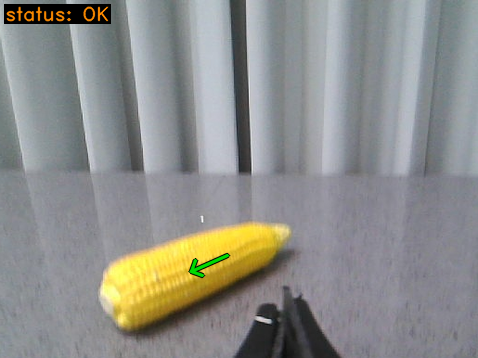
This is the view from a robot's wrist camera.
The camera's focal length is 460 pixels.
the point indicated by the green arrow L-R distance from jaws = 7 centimeters left
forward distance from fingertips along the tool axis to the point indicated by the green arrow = 21 centimeters
